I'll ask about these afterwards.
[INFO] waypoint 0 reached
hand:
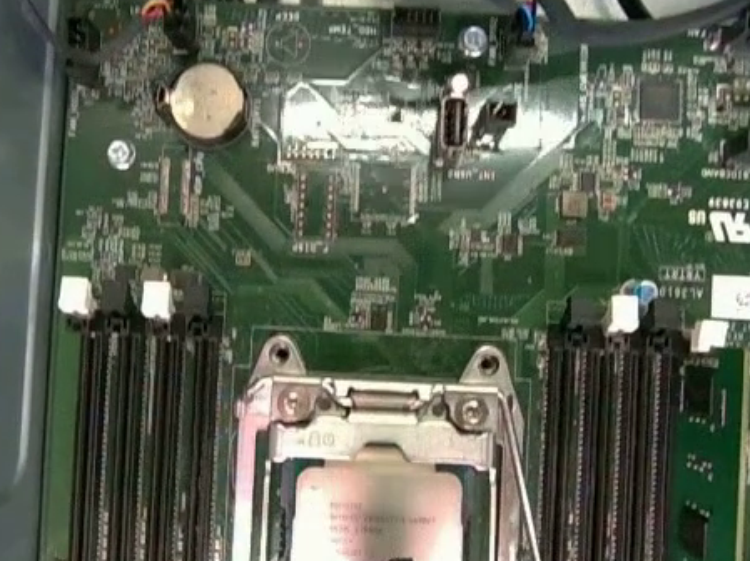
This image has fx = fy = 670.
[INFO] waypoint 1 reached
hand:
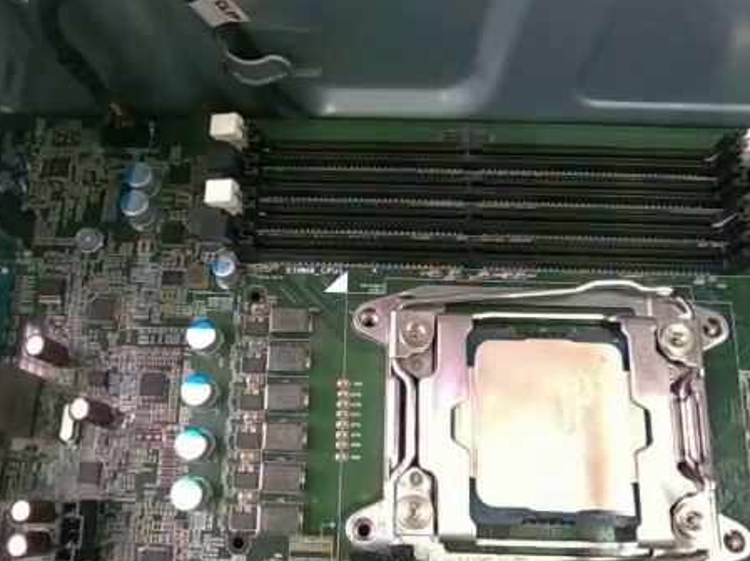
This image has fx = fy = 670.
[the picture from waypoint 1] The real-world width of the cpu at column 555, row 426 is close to 45 mm.
